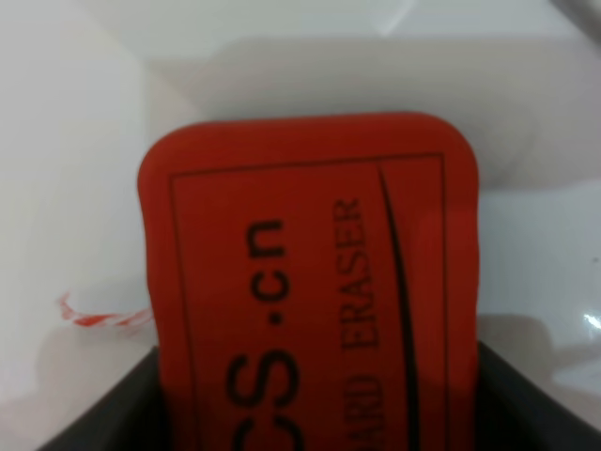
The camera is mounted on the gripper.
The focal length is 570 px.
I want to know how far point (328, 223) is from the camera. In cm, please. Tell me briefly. 9 cm.
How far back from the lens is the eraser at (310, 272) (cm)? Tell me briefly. Looks like 9 cm.
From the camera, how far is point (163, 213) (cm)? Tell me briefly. 9 cm, roughly.
